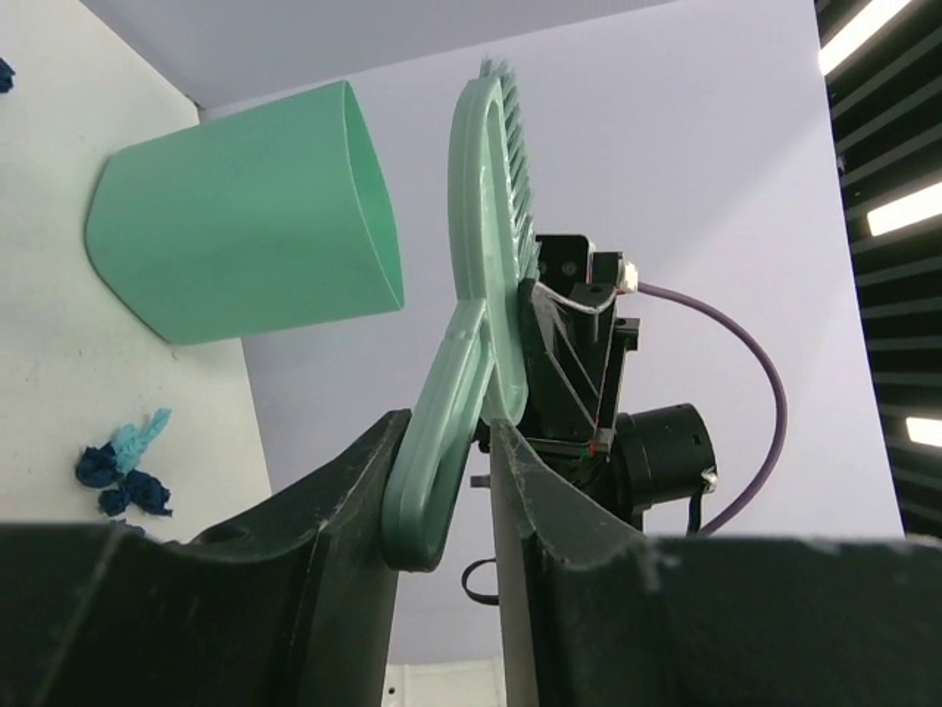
**Question:** Measure longest side of the green dustpan located at (x=243, y=224). Give it in cm.
**Answer:** 32.7 centimetres.

**Question:** I'd like to know the width of the green dustpan located at (x=243, y=224). Give it in cm.
**Answer:** 21.0 centimetres.

**Question:** Please identify which of the green hand brush and the green dustpan located at (x=243, y=224) is nearest the camera.
**Answer:** The green hand brush.

